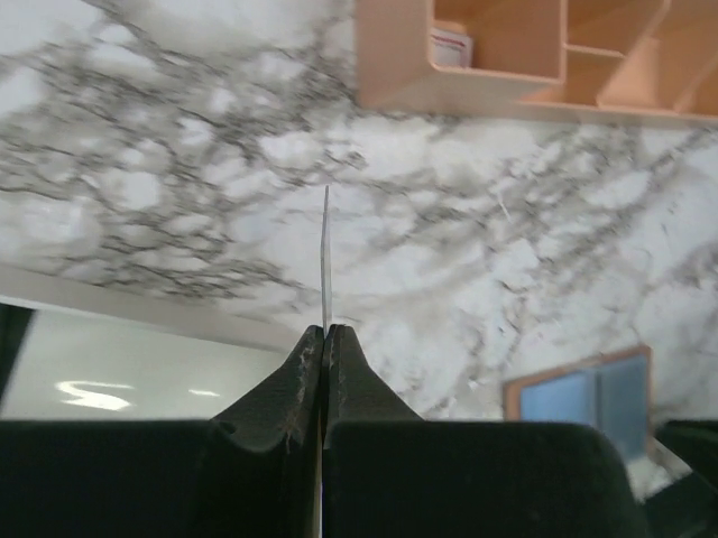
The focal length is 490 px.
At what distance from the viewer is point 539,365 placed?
0.39 m

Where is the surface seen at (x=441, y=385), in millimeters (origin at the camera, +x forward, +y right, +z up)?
(351, 60, -84)

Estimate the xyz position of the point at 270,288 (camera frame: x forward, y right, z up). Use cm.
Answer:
(29.6, -5.4, -1.2)

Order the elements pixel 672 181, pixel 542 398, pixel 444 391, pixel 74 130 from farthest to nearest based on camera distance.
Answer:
pixel 672 181 → pixel 542 398 → pixel 444 391 → pixel 74 130

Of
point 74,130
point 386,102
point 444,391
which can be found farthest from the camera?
point 444,391

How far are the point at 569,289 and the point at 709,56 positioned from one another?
0.619ft

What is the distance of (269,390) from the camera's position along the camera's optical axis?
0.303 feet

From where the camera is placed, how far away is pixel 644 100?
372mm

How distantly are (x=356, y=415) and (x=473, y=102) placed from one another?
0.874 ft

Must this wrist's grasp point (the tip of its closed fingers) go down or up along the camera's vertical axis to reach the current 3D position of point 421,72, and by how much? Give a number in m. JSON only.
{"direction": "up", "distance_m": 0.116}

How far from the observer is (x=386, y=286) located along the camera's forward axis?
32.7 centimetres

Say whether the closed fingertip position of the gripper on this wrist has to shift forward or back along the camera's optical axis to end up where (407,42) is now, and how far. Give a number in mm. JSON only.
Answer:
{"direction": "forward", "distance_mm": 95}

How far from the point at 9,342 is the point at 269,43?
214mm

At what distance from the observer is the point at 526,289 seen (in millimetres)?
375

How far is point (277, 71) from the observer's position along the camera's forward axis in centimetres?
28.7

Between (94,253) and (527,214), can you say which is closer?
(94,253)

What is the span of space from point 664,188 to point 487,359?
229 millimetres

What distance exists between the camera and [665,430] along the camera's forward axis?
406 millimetres

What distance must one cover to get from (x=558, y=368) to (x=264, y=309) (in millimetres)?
248

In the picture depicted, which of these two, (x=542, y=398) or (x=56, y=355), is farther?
(x=542, y=398)

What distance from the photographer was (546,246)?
0.38 m

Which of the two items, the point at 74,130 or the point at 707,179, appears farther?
the point at 707,179

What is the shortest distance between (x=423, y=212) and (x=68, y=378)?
235mm

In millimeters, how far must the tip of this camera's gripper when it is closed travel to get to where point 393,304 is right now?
185

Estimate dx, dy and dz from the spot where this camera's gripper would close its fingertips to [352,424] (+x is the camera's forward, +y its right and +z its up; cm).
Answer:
(-11.5, 0.8, 1.0)

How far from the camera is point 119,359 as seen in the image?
0.27m

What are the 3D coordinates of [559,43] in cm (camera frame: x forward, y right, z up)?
(25.8, 10.6, 12.0)
